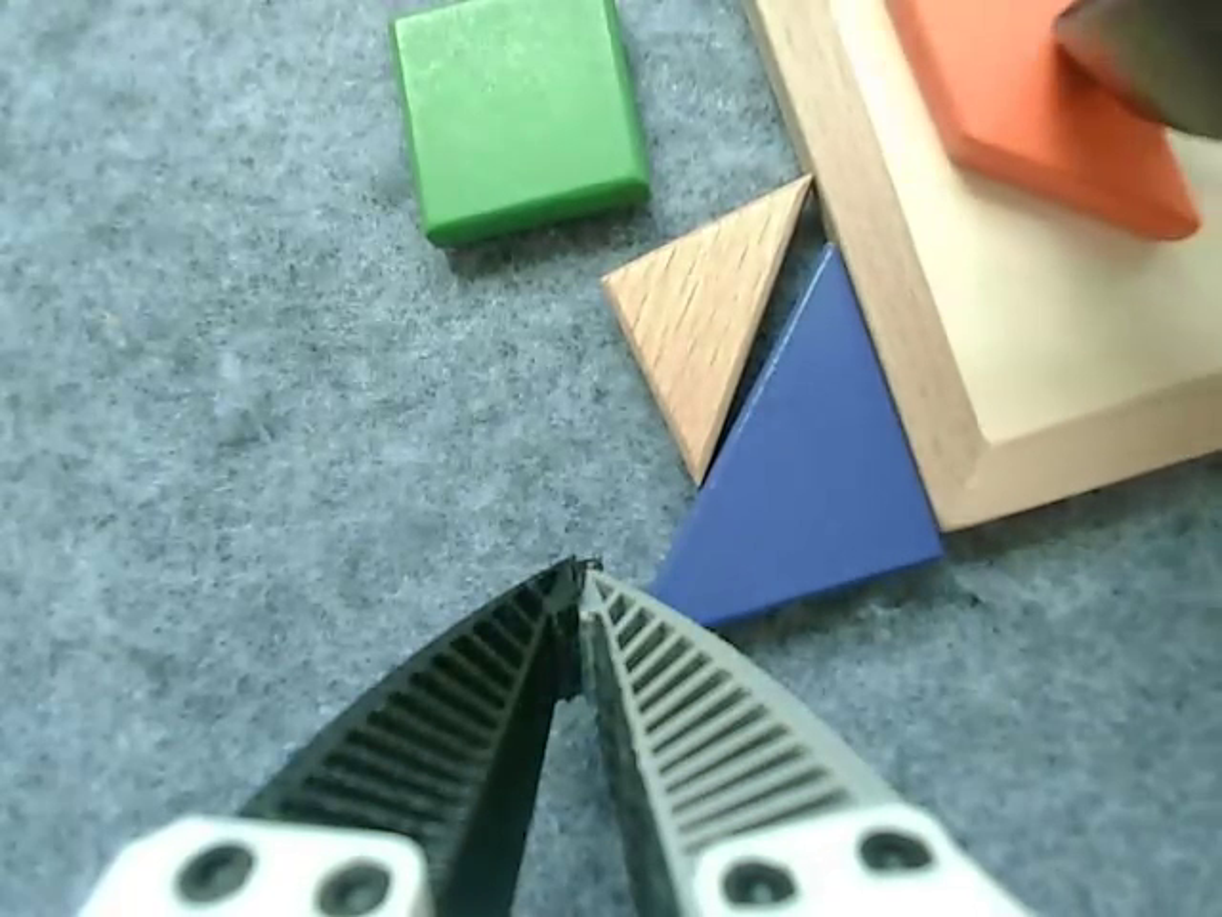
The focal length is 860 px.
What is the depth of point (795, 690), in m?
0.13
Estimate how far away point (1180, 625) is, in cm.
12.2
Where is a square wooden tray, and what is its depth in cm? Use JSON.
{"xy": [1051, 342], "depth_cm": 12.3}
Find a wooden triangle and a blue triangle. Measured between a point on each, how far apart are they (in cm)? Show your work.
Wooden triangle: at (690, 300), depth: about 12.5 cm
Blue triangle: at (812, 505), depth: about 12.0 cm
Difference in the image plane: about 3.4 cm
Depth difference = 12.5 - 12.0 = 0.5 cm
Straight-line distance = sqrt(difference in the image plane^2 + depth difference^2) = sqrt(3.4^2 + 0.5^2) = 3.4 cm
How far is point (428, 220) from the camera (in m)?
0.13
